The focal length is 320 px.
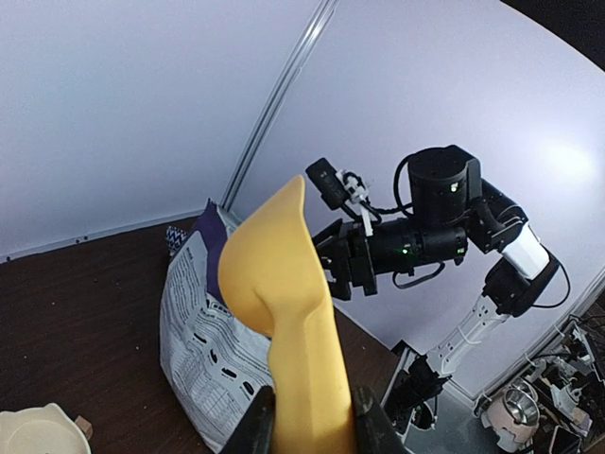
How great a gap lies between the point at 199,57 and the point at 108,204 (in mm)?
392

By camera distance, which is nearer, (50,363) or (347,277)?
(347,277)

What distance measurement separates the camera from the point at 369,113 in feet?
2.578

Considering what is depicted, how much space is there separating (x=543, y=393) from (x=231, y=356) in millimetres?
1388

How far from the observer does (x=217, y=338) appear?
330 millimetres

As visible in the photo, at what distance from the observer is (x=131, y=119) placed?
0.557 m

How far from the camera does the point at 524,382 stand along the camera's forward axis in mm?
797

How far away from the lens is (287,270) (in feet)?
0.377

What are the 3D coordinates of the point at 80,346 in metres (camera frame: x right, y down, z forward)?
(-0.378, 0.181, 0.409)

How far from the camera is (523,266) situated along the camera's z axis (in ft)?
1.358

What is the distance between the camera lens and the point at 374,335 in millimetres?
905

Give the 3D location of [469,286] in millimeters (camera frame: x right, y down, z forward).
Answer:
(417, 130, 762)

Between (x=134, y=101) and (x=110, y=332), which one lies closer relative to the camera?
(x=110, y=332)

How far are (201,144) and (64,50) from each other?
1.483 feet

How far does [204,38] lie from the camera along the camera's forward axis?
1.858 ft

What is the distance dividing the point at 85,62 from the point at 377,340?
92.3 cm

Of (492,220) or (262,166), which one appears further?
(262,166)

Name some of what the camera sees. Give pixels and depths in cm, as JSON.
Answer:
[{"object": "scoop", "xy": [273, 275], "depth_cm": 11.5}]
